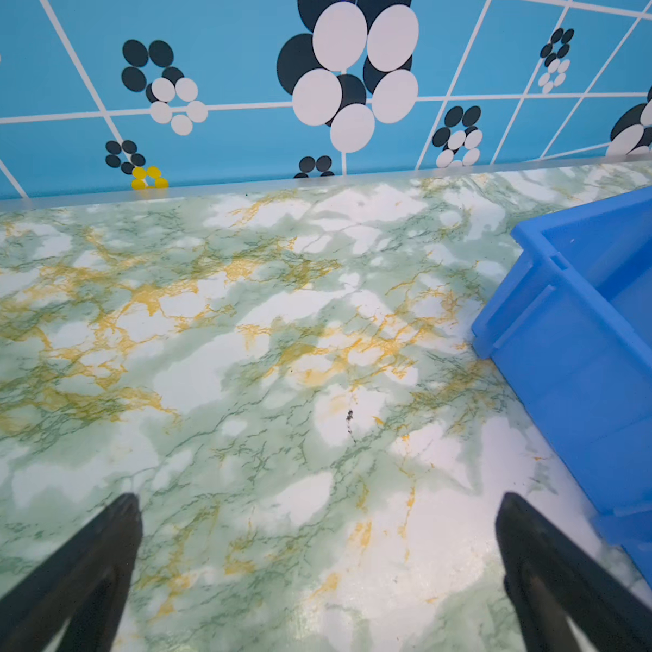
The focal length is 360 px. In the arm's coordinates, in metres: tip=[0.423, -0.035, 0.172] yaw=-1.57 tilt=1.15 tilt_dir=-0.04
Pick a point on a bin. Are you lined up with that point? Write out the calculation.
Bin: at (573, 365)
Where the gripper would land, going straight down: (280, 573)
Offset right in the image ≈ 0.184 m
Offset up in the image ≈ 0.102 m
Image right, in the arm's axes = (cos(yaw), sin(yaw)) = (cos(-1.57), sin(-1.57)) = (0.001, -1.000)
Image up, in the arm's axes = (-sin(yaw), cos(yaw)) = (1.000, 0.001)
Move = offset right * image right + offset up * image up = 0.184 * (0.001, -1.000) + 0.102 * (1.000, 0.001) = (0.102, -0.184) m
New position = tip + move = (0.423, -0.035) + (0.102, -0.184) = (0.525, -0.219) m
Distance to move = sqrt(0.102^2 + (-0.184)^2) = 0.210 m
Lined up (within 0.02 m)? 0.210 >= 0.02, so no
